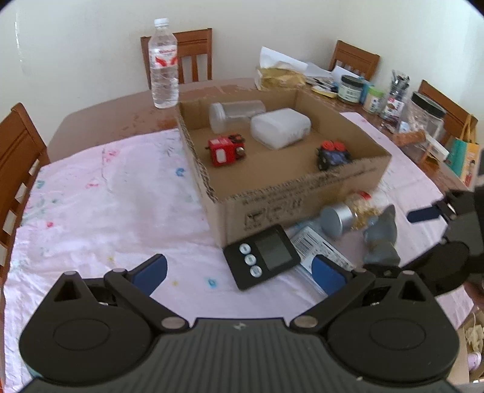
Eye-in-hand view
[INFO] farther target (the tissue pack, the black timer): The tissue pack.
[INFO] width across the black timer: 68 mm.
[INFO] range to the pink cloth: 280 mm.
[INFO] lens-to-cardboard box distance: 220 mm.
